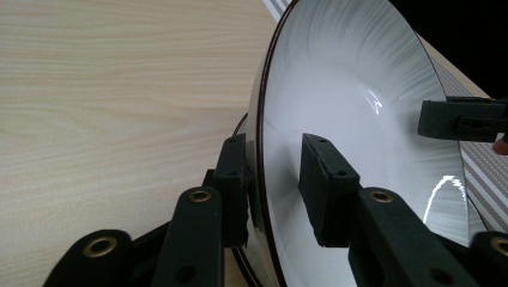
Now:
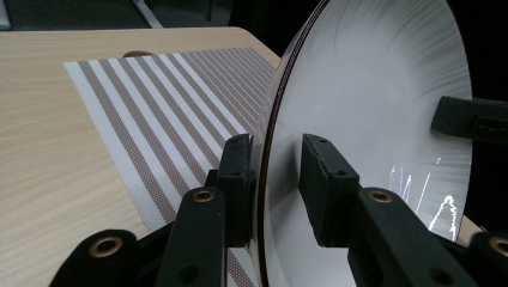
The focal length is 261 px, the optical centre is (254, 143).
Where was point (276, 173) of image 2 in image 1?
moved
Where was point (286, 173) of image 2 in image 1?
moved
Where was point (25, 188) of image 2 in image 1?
[242, 34]
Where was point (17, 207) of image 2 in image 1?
[240, 41]
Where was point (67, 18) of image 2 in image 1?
out of view
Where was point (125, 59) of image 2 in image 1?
out of view
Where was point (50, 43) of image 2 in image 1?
out of view
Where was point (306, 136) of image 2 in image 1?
on the gripper
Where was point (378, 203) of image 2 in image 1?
on the gripper
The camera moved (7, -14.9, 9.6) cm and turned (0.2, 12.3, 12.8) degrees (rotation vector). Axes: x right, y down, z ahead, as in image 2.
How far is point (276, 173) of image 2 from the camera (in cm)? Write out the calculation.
Same point in image 1: it moved, so can't triangulate
Depth by eye ≈ 9.9 cm
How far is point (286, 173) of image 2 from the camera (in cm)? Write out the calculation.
Same point in image 1: it moved, so can't triangulate
Depth by eye ≈ 10.3 cm
